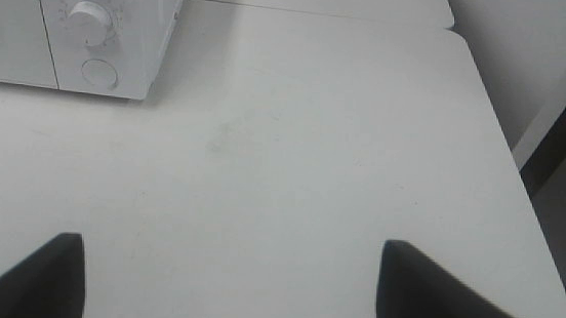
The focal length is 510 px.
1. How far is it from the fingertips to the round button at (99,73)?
approx. 42.8 cm
